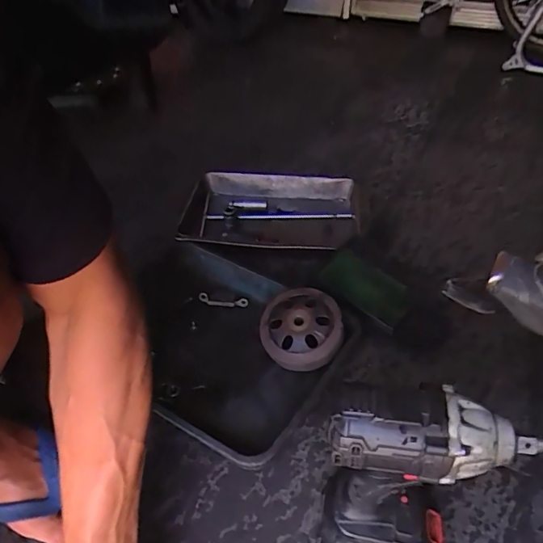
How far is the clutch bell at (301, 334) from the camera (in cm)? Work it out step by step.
Opposite edges: (259, 330), (343, 330)
Real size ≈ 11.8 cm
Apparent size = 343 - 259 = 84 px
Focal length ≈ 460 px
Distance = focal length · real size / apparent size = 460 · 11.8 / 84 = 64.6 cm
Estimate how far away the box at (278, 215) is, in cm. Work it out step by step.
Opposite edges: (185, 208), (358, 217)
Real size ≈ 34.0 cm
Apparent size = √((358 - 185)² + (217 - 208)²) = 173 px
Distance = focal length · real size / apparent size = 460 · 34.0 / 173 = 90.4 cm
